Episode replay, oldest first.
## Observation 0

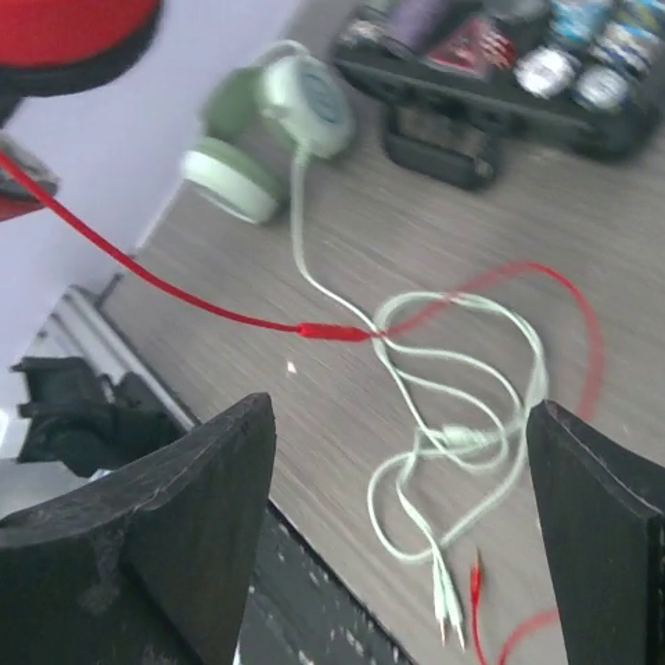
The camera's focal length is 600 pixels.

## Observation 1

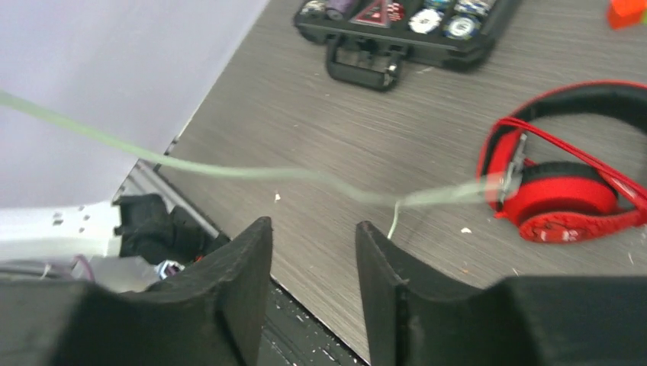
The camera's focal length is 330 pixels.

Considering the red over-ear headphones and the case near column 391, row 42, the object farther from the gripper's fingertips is the case.
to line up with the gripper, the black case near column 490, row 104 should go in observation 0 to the left.
